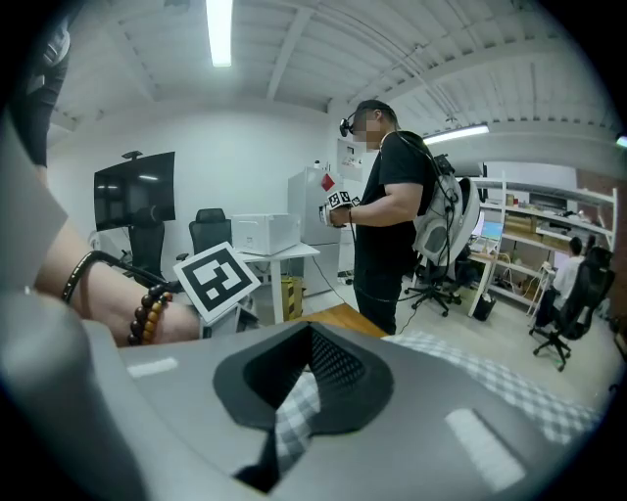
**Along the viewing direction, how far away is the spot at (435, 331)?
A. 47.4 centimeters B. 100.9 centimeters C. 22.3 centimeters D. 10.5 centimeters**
B

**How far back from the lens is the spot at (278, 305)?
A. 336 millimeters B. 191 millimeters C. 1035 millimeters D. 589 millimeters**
C

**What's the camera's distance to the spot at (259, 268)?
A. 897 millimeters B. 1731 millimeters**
B

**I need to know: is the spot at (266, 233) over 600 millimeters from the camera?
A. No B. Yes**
B

